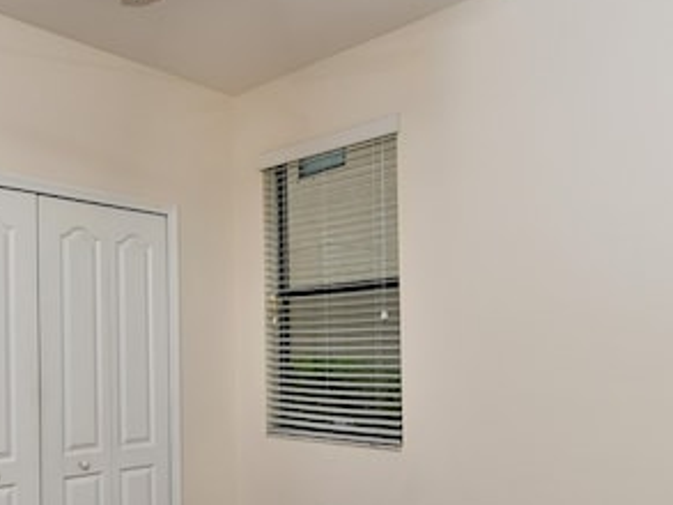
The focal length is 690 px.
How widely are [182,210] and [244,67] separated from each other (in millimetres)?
826

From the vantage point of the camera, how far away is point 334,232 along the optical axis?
3.70 m

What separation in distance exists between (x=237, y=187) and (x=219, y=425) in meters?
1.41

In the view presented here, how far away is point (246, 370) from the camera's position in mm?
3941

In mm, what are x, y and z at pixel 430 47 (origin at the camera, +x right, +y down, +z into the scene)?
(400, -915, 3397)

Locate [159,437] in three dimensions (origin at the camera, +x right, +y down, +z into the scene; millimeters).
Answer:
(-950, 989, 3486)

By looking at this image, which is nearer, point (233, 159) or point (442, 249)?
point (442, 249)

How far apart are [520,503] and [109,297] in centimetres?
213

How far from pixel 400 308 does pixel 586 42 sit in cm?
131

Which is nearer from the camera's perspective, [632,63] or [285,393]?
[632,63]

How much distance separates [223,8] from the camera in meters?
3.18

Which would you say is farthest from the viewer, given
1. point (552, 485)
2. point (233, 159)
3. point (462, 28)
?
point (233, 159)

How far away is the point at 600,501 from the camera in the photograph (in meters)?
2.69

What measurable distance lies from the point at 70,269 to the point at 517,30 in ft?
7.35

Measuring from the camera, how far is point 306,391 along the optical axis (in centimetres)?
369

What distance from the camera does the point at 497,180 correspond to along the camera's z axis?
3.13 meters

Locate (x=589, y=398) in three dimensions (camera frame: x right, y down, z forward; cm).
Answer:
(96, 58, 277)

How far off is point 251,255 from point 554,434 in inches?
76.2

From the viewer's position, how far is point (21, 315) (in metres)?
2.95

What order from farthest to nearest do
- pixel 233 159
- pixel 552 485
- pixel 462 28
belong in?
pixel 233 159 > pixel 462 28 > pixel 552 485

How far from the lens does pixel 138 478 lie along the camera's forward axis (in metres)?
3.35

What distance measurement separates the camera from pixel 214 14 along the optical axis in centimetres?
324
